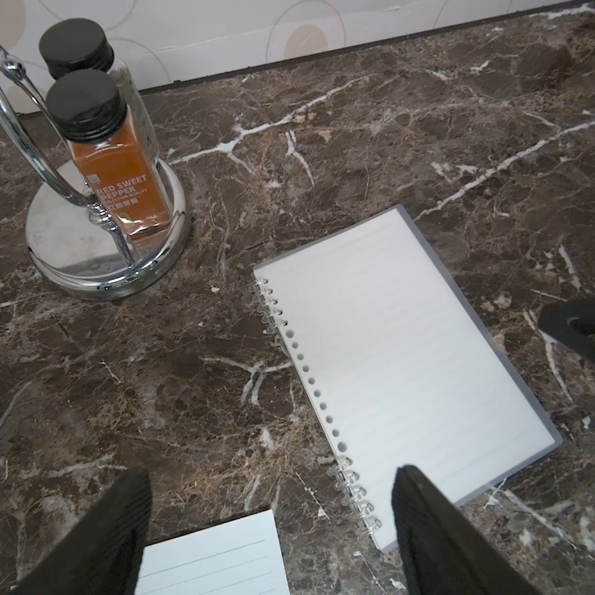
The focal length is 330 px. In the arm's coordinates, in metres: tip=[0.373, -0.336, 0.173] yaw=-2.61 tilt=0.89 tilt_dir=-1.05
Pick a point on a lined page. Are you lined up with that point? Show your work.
Lined page: pixel (228, 559)
Spot straight below the gripper: (268, 468)
Gap right in the picture ≈ -0.027 m
Gap up in the picture ≈ -0.050 m
Picture right, in the arm's axes = (cos(yaw), sin(yaw)) = (cos(-2.61), sin(-2.61)) = (-0.862, -0.507)
Picture up, in the arm's axes = (-sin(yaw), cos(yaw)) = (0.507, -0.862)
Move = gap right · picture right + gap up · picture up = -0.027 · (-0.862, -0.507) + (-0.050) · (0.507, -0.862) = (-0.002, 0.057) m
Goal = tip + move = (0.373, -0.336) + (-0.002, 0.057) = (0.371, -0.279) m
Distance to move = √((-0.002)² + 0.057²) = 0.057 m
Lined up (within 0.02 m)? 0.057 ≥ 0.02, so no
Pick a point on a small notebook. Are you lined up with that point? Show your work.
Small notebook: pixel (420, 395)
Spot straight below the gripper: (268, 468)
Gap right in the picture ≈ 0.115 m
Gap up in the picture ≈ 0.046 m
Picture right, in the arm's axes = (cos(yaw), sin(yaw)) = (cos(-2.61), sin(-2.61)) = (-0.862, -0.507)
Picture up, in the arm's axes = (-sin(yaw), cos(yaw)) = (0.507, -0.862)
Move = gap right · picture right + gap up · picture up = 0.115 · (-0.862, -0.507) + 0.046 · (0.507, -0.862) = (-0.076, -0.098) m
Goal = tip + move = (0.373, -0.336) + (-0.076, -0.098) = (0.297, -0.434) m
Distance to move = √((-0.076)² + (-0.098)²) = 0.124 m
Lined up (within 0.02 m)? 0.124 ≥ 0.02, so no
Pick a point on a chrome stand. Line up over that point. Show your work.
Chrome stand: pixel (86, 257)
Spot straight below the gripper: (268, 468)
Gap right in the picture ≈ -0.153 m
Gap up in the picture ≈ 0.150 m
Picture right, in the arm's axes = (cos(yaw), sin(yaw)) = (cos(-2.61), sin(-2.61)) = (-0.862, -0.507)
Picture up, in the arm's axes = (-sin(yaw), cos(yaw)) = (0.507, -0.862)
Move = gap right · picture right + gap up · picture up = -0.153 · (-0.862, -0.507) + 0.150 · (0.507, -0.862) = (0.208, -0.052) m
Goal = tip + move = (0.373, -0.336) + (0.208, -0.052) = (0.581, -0.388) m
Distance to move = √(0.208² + (-0.052)²) = 0.214 m
Lined up to begin with (within 0.02 m)? 0.214 ≥ 0.02, so no
